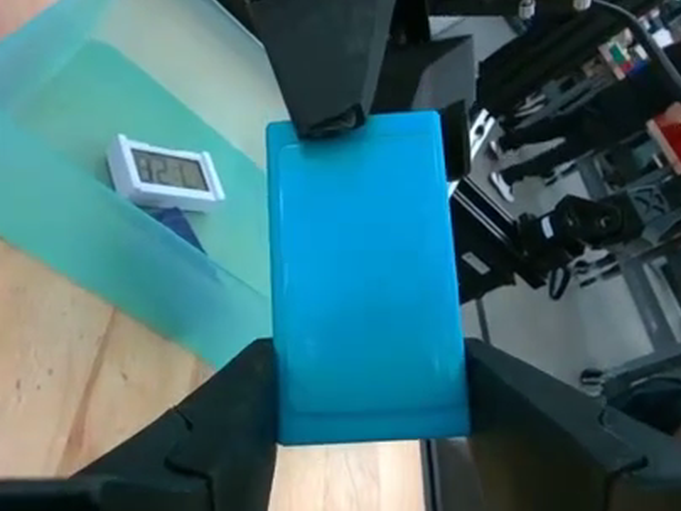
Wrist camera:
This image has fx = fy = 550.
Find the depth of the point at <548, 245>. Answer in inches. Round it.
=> 27
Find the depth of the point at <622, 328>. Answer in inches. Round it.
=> 118
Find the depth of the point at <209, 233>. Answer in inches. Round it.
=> 13
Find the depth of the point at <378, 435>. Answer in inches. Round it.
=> 4
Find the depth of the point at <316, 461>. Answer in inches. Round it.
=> 12
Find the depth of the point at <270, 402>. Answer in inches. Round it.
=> 4
